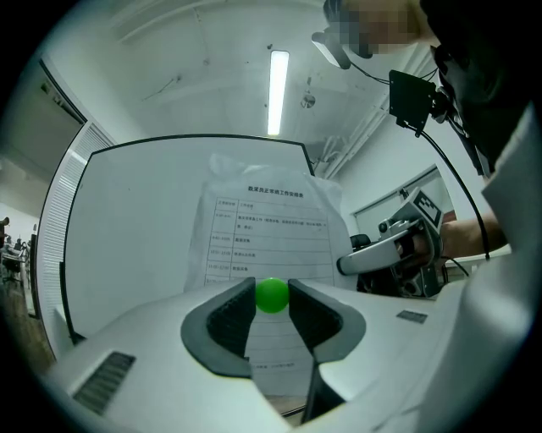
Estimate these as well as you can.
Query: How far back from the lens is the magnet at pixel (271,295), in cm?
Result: Roughly 10.0 cm.
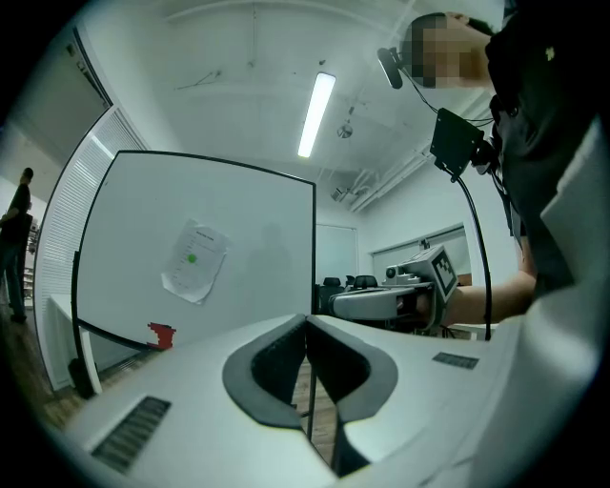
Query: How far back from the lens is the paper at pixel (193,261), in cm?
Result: Roughly 47.0 cm.
